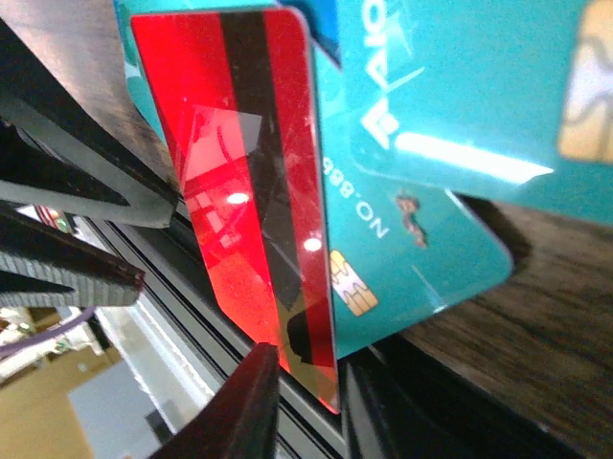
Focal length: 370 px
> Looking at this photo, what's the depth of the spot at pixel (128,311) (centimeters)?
31.2
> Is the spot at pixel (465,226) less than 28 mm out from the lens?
No.
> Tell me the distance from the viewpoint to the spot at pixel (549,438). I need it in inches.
1.9
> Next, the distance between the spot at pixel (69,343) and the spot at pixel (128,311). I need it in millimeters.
1139
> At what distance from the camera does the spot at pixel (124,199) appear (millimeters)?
117
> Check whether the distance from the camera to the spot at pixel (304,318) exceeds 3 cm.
Yes.
